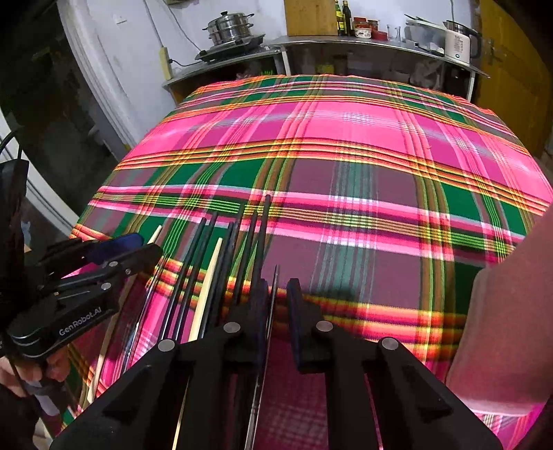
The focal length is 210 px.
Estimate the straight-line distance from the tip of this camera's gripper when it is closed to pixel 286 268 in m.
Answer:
0.016

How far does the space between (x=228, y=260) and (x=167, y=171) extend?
0.161 meters

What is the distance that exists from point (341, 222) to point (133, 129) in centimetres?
126.2

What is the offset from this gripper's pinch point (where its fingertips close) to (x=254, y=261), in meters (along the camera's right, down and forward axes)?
(-0.014, -0.017, 0.011)

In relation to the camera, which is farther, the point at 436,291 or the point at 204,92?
the point at 204,92

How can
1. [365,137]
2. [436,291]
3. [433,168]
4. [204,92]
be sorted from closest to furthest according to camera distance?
1. [436,291]
2. [433,168]
3. [365,137]
4. [204,92]

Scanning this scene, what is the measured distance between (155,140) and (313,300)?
1.169 ft

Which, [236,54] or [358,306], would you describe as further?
[236,54]

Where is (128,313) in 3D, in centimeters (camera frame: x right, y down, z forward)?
(-12.0, 6.7, 13.7)

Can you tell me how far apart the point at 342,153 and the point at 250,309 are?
0.498ft

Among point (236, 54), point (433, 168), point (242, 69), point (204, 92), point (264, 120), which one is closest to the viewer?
point (433, 168)

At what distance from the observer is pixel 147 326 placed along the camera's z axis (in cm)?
12.9

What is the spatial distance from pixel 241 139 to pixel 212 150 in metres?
0.037

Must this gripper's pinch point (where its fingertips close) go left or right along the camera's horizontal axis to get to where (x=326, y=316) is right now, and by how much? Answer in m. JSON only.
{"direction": "right", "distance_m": 0.028}

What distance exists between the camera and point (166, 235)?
0.565 ft

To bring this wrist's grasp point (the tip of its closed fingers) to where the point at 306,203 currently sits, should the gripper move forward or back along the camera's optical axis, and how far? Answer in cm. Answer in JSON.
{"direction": "forward", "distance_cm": 2.7}

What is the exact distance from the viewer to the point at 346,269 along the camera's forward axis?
124 mm

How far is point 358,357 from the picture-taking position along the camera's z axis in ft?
0.198

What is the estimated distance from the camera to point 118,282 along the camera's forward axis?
0.105 m

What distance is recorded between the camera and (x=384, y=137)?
179mm

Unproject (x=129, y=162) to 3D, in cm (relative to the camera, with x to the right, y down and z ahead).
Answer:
(-24.4, -11.6, 28.4)

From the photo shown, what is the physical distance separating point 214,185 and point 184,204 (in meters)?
0.035

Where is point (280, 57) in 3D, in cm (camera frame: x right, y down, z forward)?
(2.8, -83.5, 76.6)

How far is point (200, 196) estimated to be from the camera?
0.614 feet

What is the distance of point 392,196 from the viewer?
14.3 cm

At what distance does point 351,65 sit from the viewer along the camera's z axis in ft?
3.043

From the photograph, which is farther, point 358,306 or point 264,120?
point 264,120
